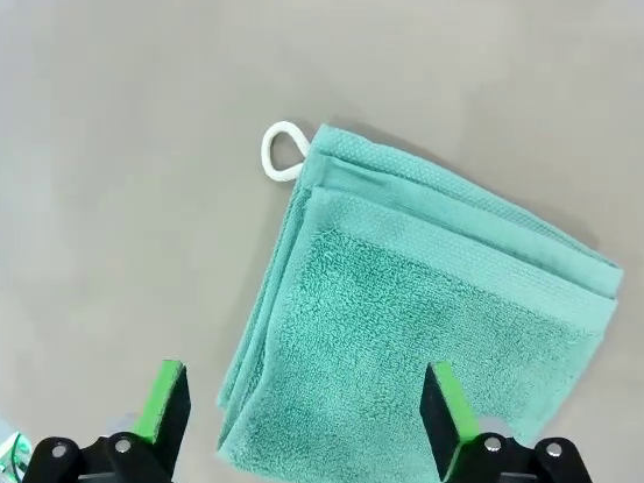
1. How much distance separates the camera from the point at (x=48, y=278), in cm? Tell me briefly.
The point at (x=48, y=278) appears at a camera distance of 24.8 cm.
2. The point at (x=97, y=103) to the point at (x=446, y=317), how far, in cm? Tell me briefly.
The distance of the point at (x=97, y=103) from the point at (x=446, y=317) is about 22.4 cm.
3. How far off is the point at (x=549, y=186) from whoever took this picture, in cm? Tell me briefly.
The camera is separated from the point at (x=549, y=186) by 18.4 cm.
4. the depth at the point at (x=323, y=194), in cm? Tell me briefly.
Measured from the camera, the point at (x=323, y=194) is 18.7 cm away.
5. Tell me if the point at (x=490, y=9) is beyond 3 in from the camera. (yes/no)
Yes.
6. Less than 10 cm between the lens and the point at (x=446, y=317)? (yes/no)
No.
